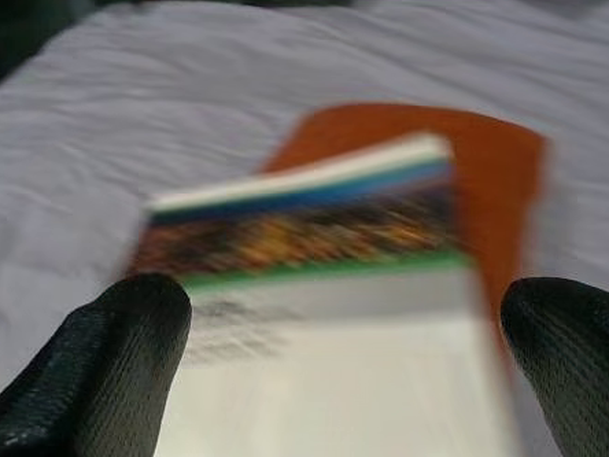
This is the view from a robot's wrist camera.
Q1. What's the z-distance of the book at 327,342 from the camera (centimeters)?
A1. 24.9 cm.

Q2. For this image, determine the depth of pixel 117,170. I need it in centimeters.
A2. 60.5 cm.

Q3. Would you say pixel 140,358 or pixel 273,313 is farther from the camera?
A3. Pixel 273,313.

Q4. How much distance separates the camera from pixel 91,371 (centimeters)?
A4. 6.6 cm.

Q5. Pixel 584,324 or pixel 232,280, farther from camera?
A5. Pixel 232,280.

Q6. Taking 5.9 cm as the threshold, is pixel 556,386 beyond it from the camera? (yes/no)
A6. Yes.

